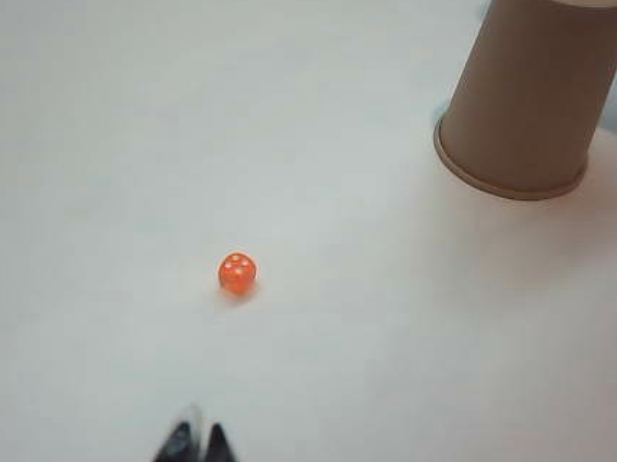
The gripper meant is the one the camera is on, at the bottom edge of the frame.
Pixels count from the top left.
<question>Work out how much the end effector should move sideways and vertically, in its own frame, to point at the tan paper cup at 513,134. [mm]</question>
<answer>116 millimeters to the right, 38 millimeters down</answer>
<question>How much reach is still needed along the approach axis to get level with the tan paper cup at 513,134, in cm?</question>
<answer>19.5 centimeters</answer>
